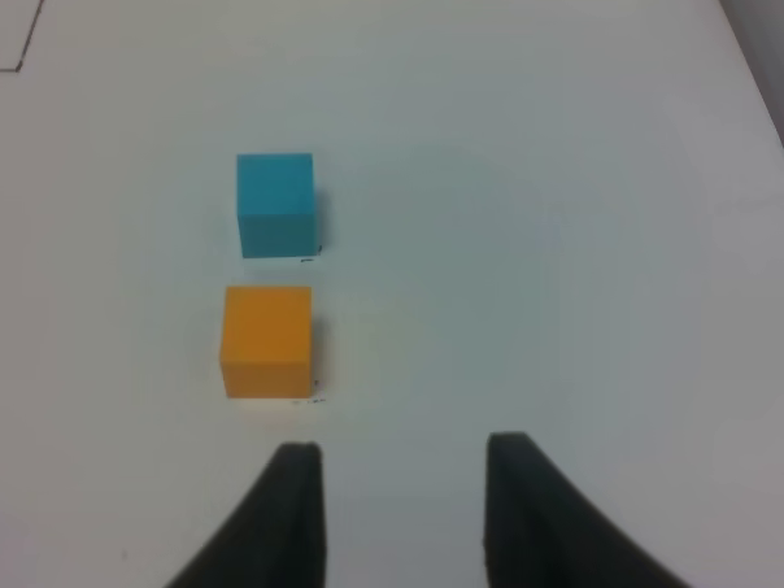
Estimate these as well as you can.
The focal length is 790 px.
Is the matte blue cube at (274,184) on the left or right of the gripper as seen in the photo? left
fingertips to the matte blue cube at (274,184), forward component along the tool axis only? Measure in centimeters. 30.3 cm
fingertips—the orange cube at (266,340) distance? Measure in centimeters. 24.6 cm
